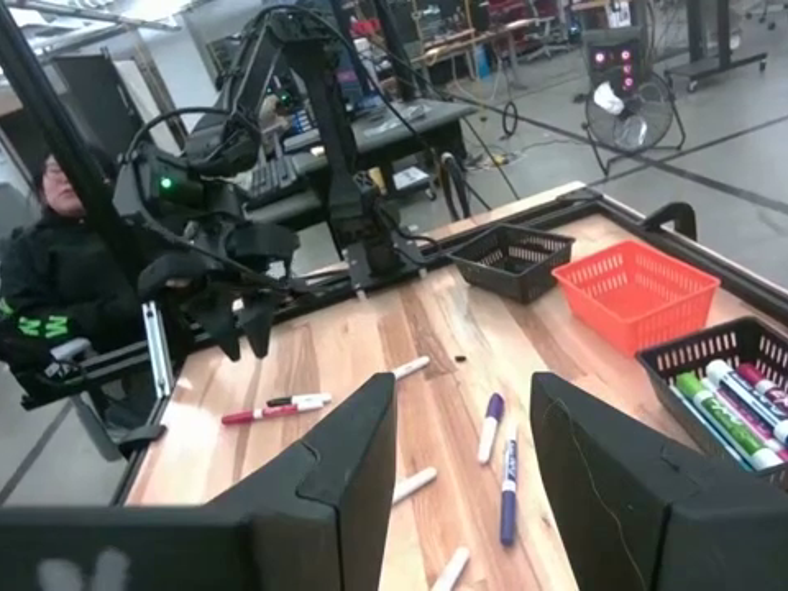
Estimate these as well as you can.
Q1. Horizontally, is the gripper to the left or right of the blue marker at (506,534) in the frame?
[A] right
[B] left
A1. [B] left

Q2. Tell me: right or left, which direction moves the gripper toward the green marker at (729,426)?
[A] left
[B] right
A2. [B] right

Q3. To get to the blue marker at (506,534), what vertical direction in the photo does the green marker at (729,426) need to move in?
[A] up
[B] down
A3. [B] down

